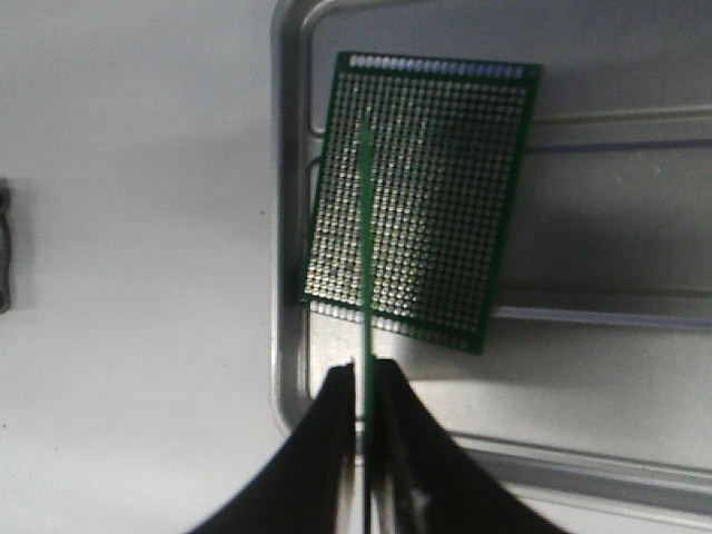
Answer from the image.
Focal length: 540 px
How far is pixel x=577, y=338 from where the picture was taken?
Roughly 5.6 in.
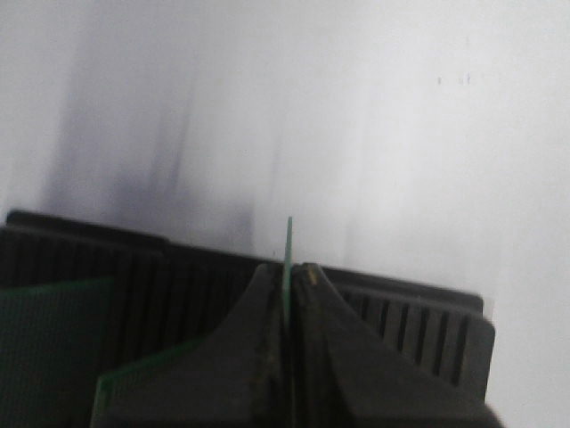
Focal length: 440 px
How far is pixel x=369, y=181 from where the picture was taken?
Roughly 9.7 in.
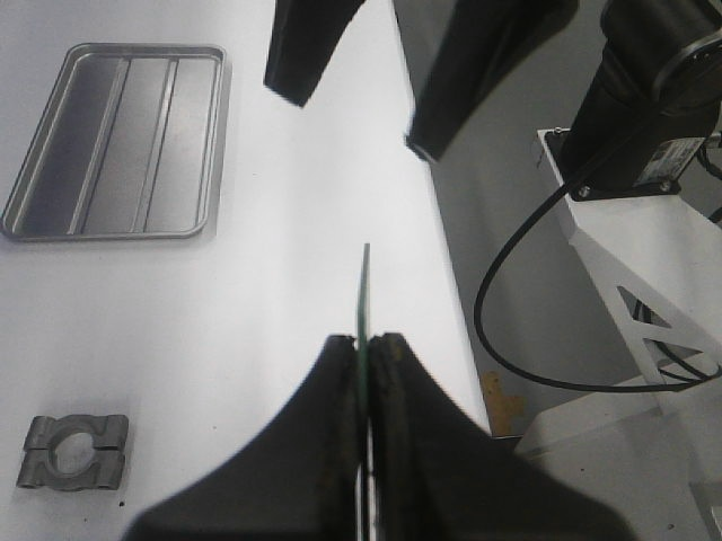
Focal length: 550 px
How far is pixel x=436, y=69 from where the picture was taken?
Roughly 6.2 in.
